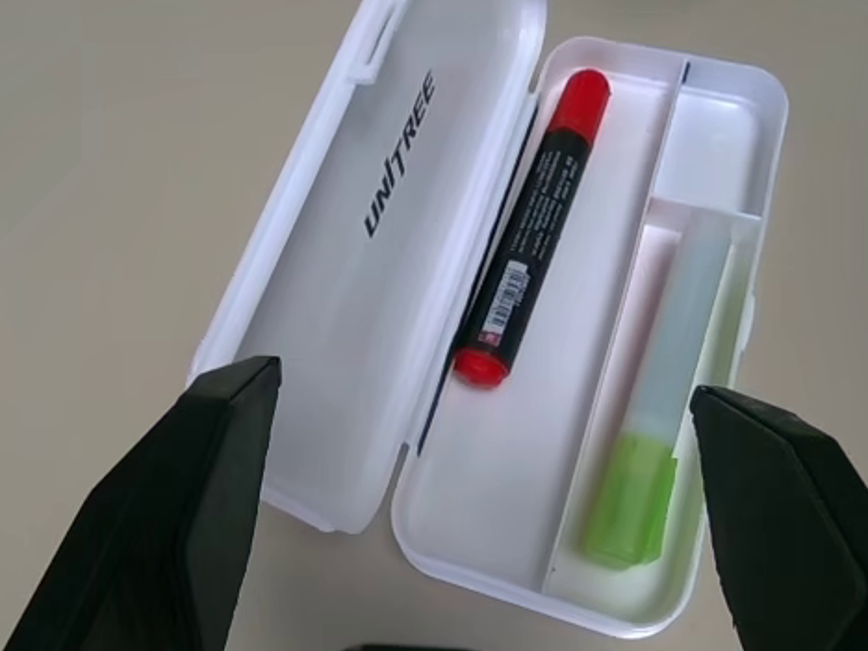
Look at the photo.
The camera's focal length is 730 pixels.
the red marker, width 1.7 cm.
